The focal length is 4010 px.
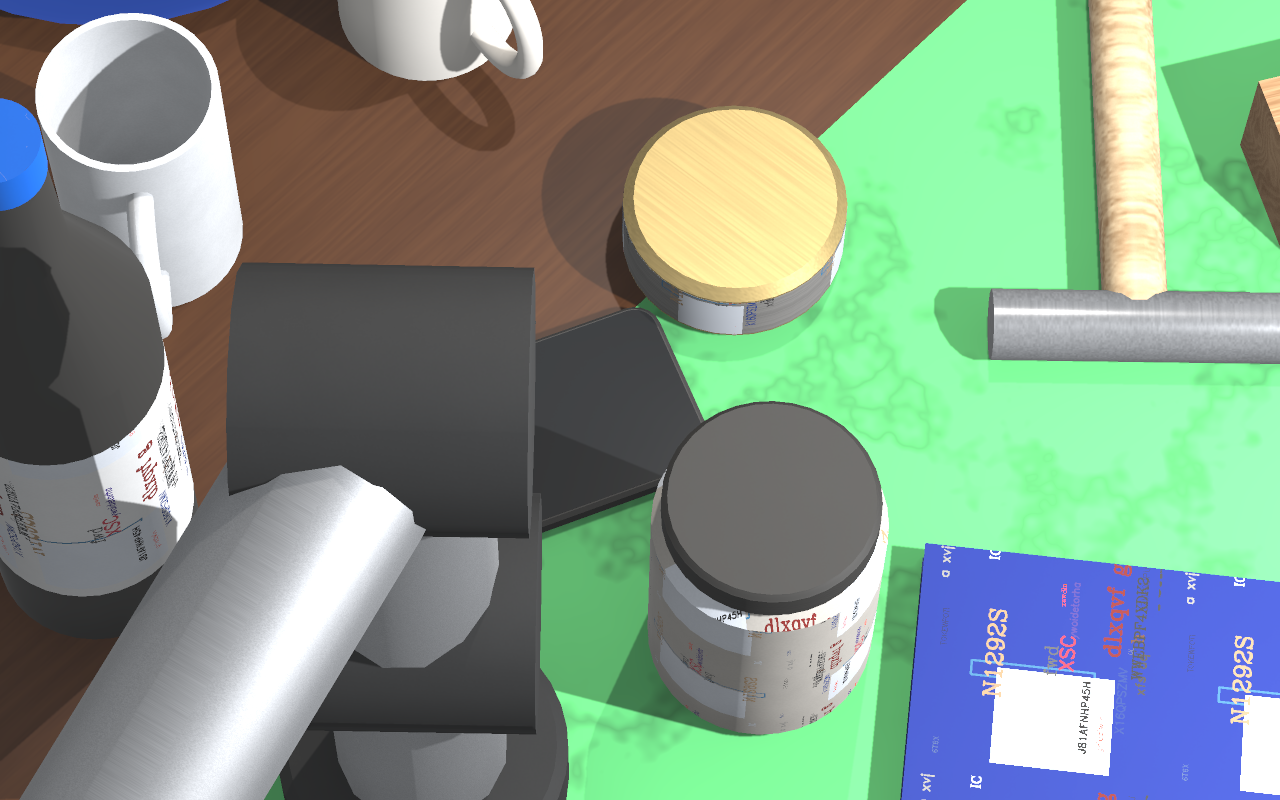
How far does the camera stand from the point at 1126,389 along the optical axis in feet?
4.988

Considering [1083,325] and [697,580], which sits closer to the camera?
[697,580]

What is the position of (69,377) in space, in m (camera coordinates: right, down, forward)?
(-0.184, -0.007, 1.296)

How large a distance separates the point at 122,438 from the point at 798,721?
0.273 metres

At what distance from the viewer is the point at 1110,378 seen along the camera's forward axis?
152.2 cm

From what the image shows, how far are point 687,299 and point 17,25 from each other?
0.297 m

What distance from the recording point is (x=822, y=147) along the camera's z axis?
1528mm

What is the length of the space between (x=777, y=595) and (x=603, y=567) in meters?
0.149

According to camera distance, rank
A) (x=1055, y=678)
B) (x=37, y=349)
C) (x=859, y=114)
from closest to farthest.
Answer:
(x=37, y=349) < (x=1055, y=678) < (x=859, y=114)

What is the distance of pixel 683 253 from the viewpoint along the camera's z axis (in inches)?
59.21

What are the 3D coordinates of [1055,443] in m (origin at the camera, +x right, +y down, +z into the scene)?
(0.156, 0.016, 1.510)

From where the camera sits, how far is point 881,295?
1537 mm

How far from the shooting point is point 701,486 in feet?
4.485

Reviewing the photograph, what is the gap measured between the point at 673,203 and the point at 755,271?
0.042 m

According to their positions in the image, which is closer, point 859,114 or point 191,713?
point 191,713

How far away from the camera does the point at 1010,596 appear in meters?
1.467

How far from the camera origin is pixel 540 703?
1.424m
